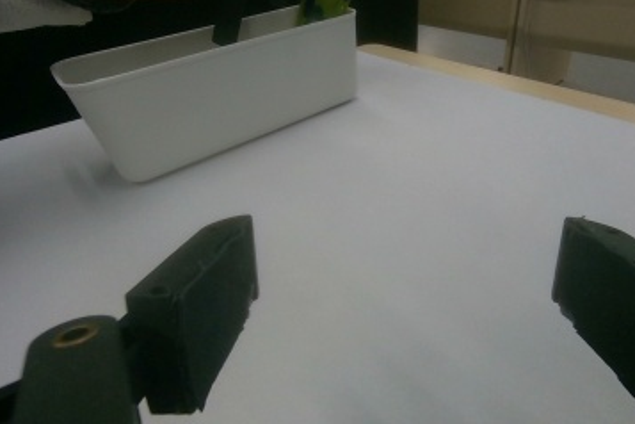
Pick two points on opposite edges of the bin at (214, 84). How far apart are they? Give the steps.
Physical size ≈ 26.0 cm
Edge pixels: (90, 126), (354, 20)
Size in pixels = √((354 − 90)² + (126 − 20)²) = 284 px
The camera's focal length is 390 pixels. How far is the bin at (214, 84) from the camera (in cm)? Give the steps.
Depth = focal length × physical size / size in pixels = 390 × 26.0 / 284 = 35.7 cm
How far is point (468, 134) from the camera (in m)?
0.37
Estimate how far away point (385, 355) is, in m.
0.20
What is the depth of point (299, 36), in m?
0.37
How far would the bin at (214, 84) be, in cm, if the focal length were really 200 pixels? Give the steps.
Depth = focal length × physical size / size in pixels = 200 × 26.0 / 284 = 18.3 cm
